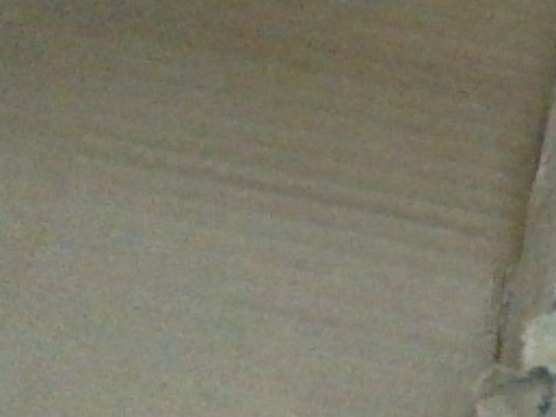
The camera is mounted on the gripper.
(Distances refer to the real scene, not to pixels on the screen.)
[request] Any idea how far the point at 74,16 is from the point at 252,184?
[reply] about 9.5 cm
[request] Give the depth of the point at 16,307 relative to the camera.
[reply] about 27.7 cm
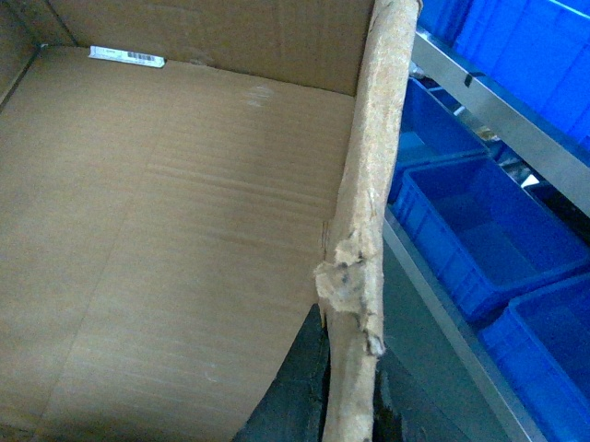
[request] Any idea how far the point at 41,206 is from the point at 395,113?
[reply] about 27.8 cm
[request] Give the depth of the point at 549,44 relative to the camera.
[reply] about 58.2 cm
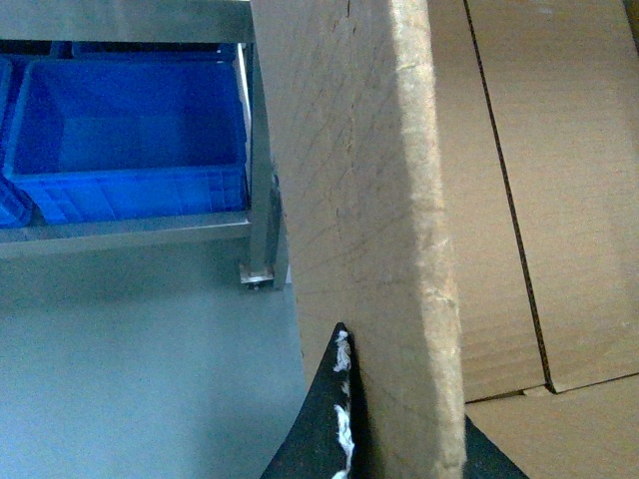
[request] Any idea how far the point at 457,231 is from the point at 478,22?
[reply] about 15.8 cm
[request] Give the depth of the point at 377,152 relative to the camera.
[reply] about 6.4 cm
